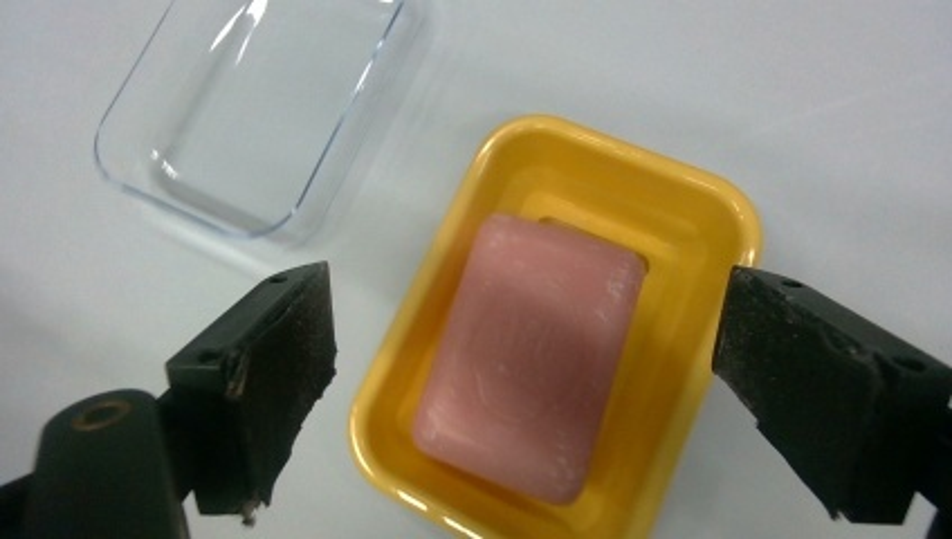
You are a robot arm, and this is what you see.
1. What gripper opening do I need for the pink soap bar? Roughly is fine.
about 5 centimeters
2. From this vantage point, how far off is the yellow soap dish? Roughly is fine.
about 17 centimeters
